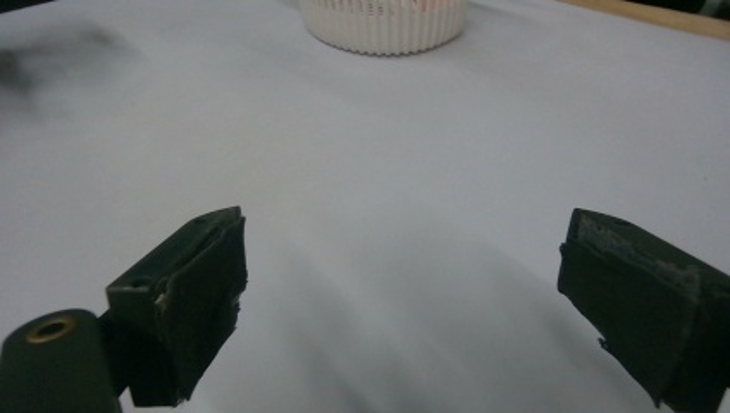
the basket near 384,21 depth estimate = 27 centimetres
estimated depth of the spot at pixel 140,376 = 6 centimetres
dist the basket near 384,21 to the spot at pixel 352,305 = 21 centimetres
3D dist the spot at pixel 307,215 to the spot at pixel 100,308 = 9 centimetres
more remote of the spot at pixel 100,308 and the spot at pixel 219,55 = The spot at pixel 219,55
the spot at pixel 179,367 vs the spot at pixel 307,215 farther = The spot at pixel 307,215
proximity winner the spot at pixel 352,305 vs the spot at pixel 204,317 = The spot at pixel 204,317
